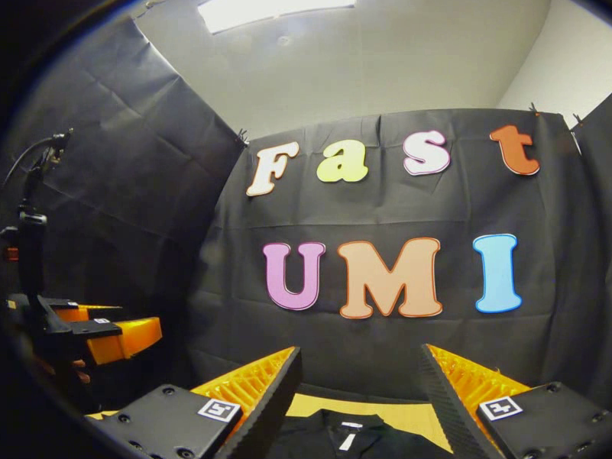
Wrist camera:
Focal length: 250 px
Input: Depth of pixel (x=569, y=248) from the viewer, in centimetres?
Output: 50.4
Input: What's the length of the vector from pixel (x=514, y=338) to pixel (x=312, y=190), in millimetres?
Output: 1005
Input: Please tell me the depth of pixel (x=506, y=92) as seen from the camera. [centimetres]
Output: 145.2
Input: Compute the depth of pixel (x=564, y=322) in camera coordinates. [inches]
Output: 16.9
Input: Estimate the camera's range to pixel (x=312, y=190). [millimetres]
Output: 1069
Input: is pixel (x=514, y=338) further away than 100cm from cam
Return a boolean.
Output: false
